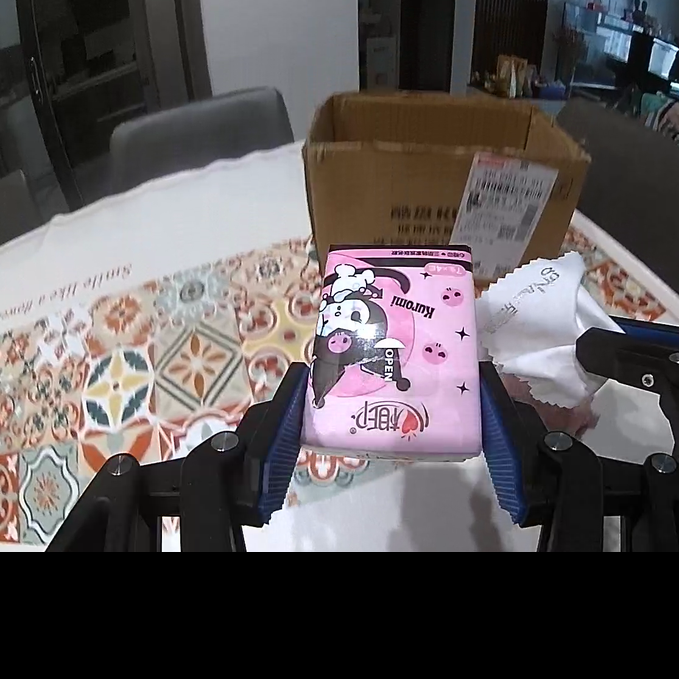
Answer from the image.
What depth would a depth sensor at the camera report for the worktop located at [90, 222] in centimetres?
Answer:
53.1 cm
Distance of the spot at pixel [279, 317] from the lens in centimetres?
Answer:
34.4 cm
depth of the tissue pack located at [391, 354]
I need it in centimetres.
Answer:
10.7 cm
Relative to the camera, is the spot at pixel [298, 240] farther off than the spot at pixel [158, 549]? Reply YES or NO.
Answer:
YES
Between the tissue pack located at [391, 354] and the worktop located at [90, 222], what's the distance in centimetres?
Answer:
62.3 cm
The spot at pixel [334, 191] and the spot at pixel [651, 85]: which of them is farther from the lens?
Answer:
the spot at pixel [651, 85]
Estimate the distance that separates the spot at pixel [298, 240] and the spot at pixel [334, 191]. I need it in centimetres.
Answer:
15.0 cm
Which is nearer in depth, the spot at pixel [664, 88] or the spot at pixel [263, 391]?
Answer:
the spot at pixel [263, 391]
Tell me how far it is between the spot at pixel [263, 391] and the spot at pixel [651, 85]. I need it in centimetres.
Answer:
391.2 cm
